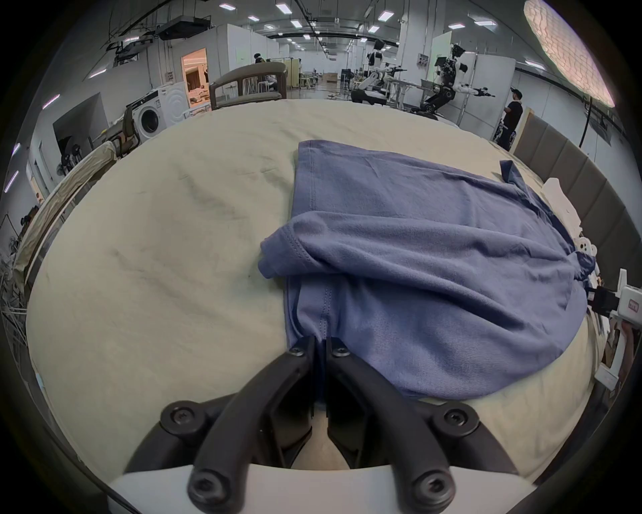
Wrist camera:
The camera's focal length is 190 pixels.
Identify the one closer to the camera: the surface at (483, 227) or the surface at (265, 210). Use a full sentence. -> The surface at (483, 227) and the surface at (265, 210) differ in depth, and the closer of them is the surface at (265, 210).
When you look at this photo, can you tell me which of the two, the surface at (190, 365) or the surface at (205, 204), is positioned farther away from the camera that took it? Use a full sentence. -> In this photo, of the surface at (190, 365) and the surface at (205, 204), the more distant one is the surface at (205, 204).
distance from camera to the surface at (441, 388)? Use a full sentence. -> In camera coordinates, the surface at (441, 388) has a depth of 10.1 centimeters.
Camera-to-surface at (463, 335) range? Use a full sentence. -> The image puts the surface at (463, 335) at a depth of 12.1 centimeters.
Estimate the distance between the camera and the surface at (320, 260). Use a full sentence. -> The z-distance from the camera to the surface at (320, 260) is 14.4 centimeters.
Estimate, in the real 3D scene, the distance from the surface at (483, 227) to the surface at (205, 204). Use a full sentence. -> The estimated distance from the surface at (205, 204) to the surface at (483, 227) is 35.5 centimeters.
